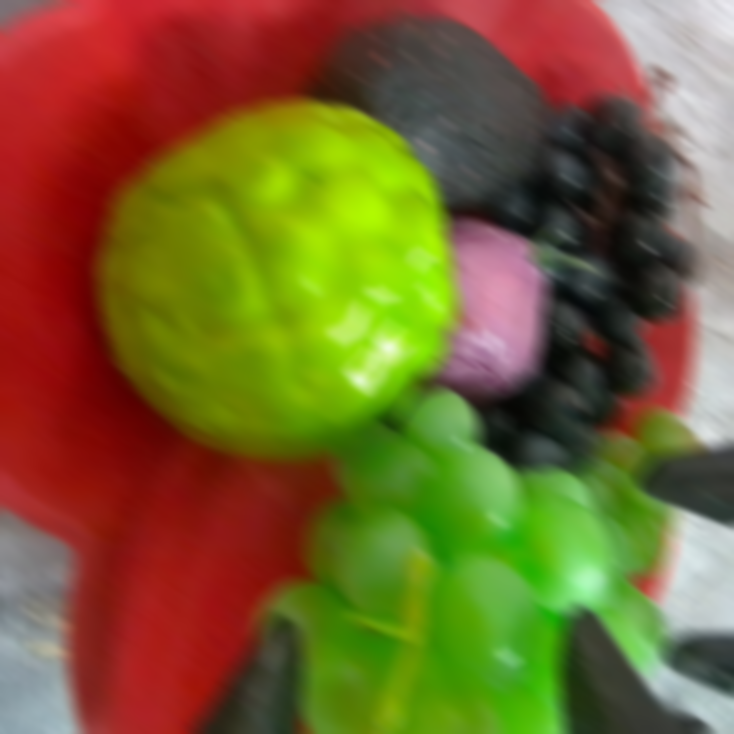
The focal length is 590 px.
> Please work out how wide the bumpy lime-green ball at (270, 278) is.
6.9 centimetres
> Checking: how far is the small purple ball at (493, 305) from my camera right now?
16.2 centimetres
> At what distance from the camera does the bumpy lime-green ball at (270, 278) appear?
9.8 centimetres
